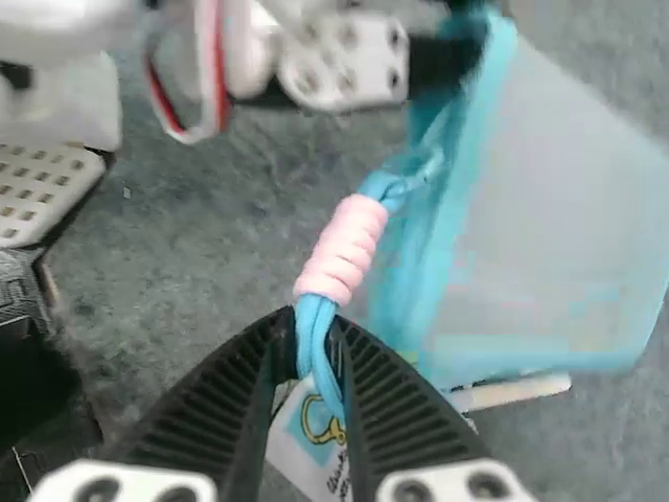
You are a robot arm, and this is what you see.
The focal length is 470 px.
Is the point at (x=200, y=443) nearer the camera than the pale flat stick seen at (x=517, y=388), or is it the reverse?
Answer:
the point at (x=200, y=443)
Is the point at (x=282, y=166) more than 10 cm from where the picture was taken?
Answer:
yes
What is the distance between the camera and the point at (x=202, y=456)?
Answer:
around 8.2 cm
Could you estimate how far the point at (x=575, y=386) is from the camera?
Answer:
around 28.1 cm
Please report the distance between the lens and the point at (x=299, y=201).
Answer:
around 25.2 cm
